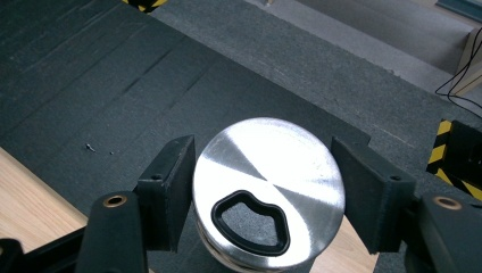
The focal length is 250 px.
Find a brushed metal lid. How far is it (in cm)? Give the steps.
Pixel: (268, 183)
Edge pixels: (193, 194), (343, 194)
Size in the image = 343 - 193 = 150 px
True size ≈ 5.2 cm
Depth = focal length × true size / size in the image = 250 × 5.2 / 150 = 8.7 cm
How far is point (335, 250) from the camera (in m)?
0.44
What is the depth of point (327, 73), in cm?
161.1
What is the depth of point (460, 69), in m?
1.72
